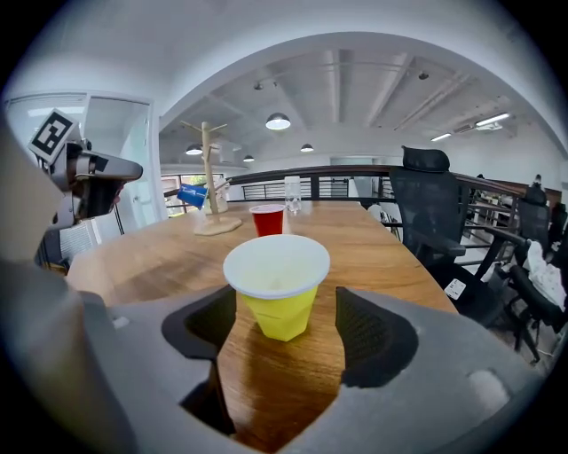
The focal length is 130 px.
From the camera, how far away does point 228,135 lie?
483.3 centimetres

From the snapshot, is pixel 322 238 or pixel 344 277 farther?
pixel 322 238

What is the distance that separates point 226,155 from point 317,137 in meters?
4.132

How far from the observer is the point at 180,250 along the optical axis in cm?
26.2

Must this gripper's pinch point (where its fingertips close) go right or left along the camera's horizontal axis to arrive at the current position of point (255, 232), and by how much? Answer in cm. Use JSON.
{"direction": "left", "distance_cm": 7.1}

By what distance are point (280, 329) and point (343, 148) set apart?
701.4cm

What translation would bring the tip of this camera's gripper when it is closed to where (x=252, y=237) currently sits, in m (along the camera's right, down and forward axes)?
(-0.072, -0.016, 0.217)

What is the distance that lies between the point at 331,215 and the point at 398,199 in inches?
17.66

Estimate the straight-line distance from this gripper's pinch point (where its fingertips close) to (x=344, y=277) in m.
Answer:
0.112

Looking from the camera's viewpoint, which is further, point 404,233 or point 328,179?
point 328,179

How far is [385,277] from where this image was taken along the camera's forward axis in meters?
0.154

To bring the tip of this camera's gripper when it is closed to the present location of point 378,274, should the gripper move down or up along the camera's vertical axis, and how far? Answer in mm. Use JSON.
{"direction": "down", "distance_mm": 23}

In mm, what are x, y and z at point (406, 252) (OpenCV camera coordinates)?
(233, 58, 201)

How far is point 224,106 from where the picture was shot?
117.52 inches

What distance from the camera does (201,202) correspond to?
34.0cm

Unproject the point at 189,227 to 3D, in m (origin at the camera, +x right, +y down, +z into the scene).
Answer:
(-0.348, 0.019, 0.432)

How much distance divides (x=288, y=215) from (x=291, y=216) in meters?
0.028

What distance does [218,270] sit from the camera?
0.198 metres

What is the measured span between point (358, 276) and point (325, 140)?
22.570 feet

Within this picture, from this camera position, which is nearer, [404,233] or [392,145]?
[404,233]

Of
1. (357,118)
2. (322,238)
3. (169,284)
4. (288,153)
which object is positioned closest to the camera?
(169,284)

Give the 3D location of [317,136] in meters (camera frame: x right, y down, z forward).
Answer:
(1.543, -3.996, 5.555)

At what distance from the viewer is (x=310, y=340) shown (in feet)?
0.311

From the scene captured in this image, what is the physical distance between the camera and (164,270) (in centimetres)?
18.5

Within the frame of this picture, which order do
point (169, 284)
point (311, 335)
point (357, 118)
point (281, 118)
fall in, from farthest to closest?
point (357, 118), point (281, 118), point (169, 284), point (311, 335)

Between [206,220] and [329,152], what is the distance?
6691 millimetres

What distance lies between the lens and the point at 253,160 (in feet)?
19.336
